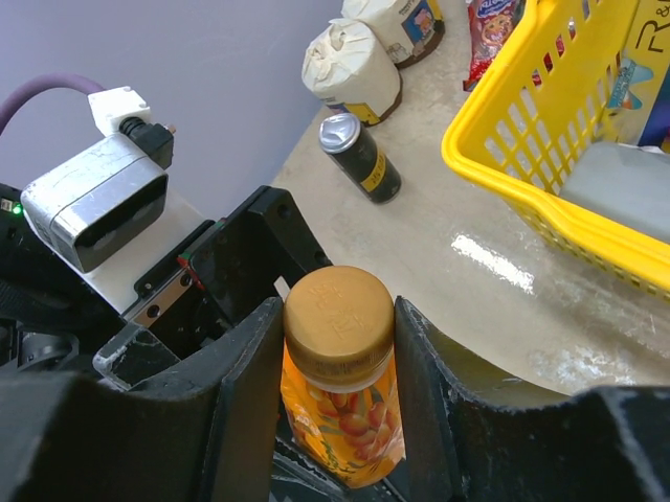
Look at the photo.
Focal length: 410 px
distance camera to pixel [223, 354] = 9.2 centimetres.
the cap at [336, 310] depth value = 14.0 centimetres.
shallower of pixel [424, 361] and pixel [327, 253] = Pixel [424, 361].
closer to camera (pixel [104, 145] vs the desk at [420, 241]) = Pixel [104, 145].
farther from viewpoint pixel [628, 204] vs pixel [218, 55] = Pixel [218, 55].
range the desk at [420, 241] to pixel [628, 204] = 25.5 centimetres.
